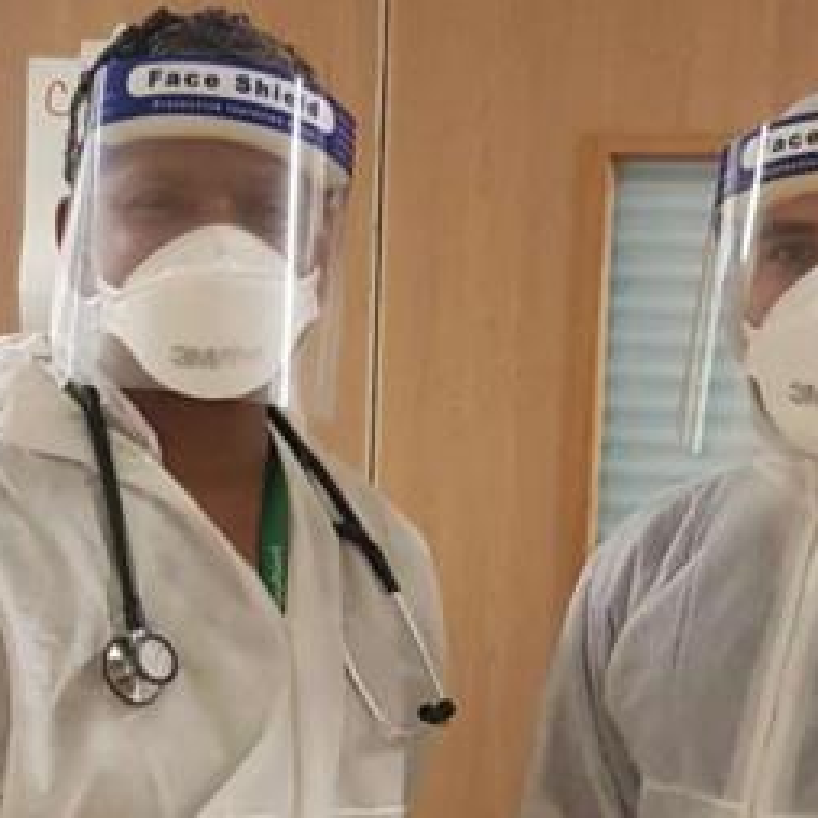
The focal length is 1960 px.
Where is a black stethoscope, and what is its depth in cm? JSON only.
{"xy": [156, 654], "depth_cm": 120.2}
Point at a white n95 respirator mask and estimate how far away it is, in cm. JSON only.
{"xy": [211, 312], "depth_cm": 120.5}
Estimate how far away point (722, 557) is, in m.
1.353
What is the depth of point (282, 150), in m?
1.261
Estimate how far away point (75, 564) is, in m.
1.208
